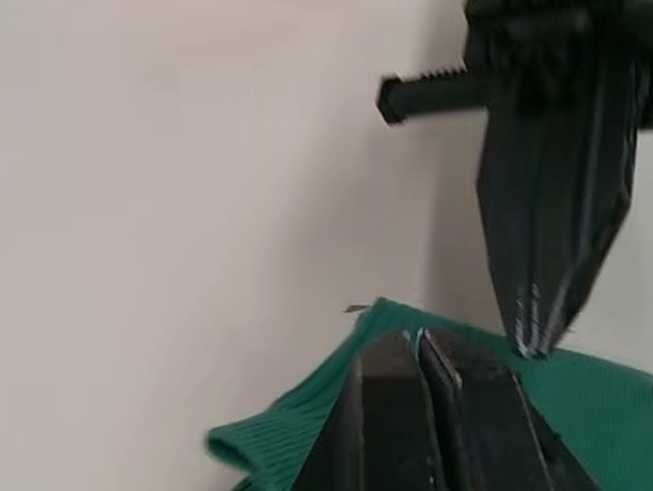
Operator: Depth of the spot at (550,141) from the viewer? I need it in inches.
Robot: Around 5.8 in.
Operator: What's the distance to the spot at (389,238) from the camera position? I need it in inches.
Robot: Around 9.1 in.
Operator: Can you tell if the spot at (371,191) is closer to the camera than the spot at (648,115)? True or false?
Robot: False.
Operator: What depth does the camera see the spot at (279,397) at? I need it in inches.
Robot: Around 7.5 in.
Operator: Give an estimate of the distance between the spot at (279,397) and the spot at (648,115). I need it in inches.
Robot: Around 4.5 in.
